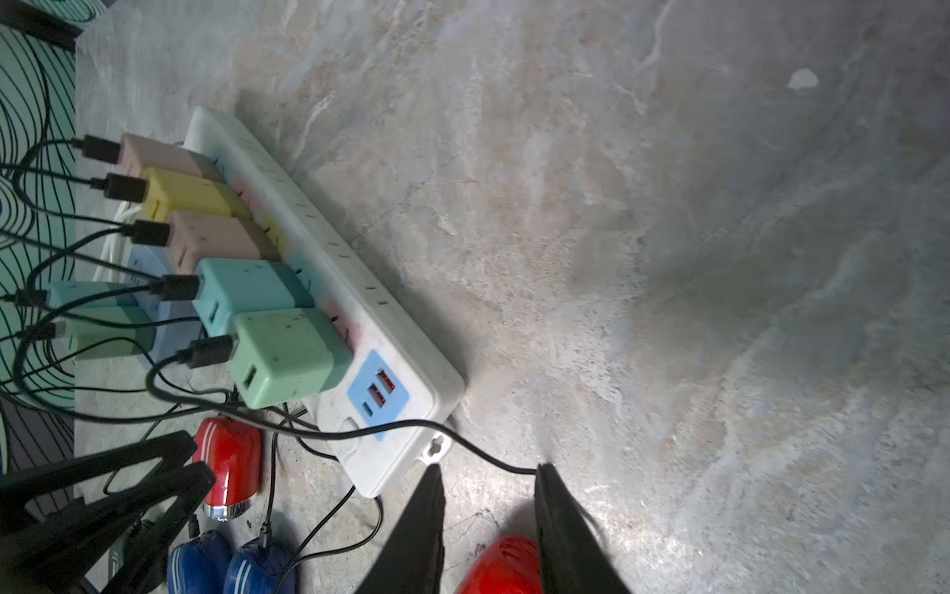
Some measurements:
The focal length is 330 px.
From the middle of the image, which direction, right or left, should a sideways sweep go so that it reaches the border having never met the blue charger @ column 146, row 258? Right
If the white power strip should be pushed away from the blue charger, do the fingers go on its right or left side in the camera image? Left
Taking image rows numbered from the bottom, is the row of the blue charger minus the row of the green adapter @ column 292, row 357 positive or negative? Positive
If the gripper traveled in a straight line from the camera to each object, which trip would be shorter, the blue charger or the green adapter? The green adapter
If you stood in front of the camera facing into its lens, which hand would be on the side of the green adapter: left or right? Right
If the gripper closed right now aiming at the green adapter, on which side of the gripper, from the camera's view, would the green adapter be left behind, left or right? Left
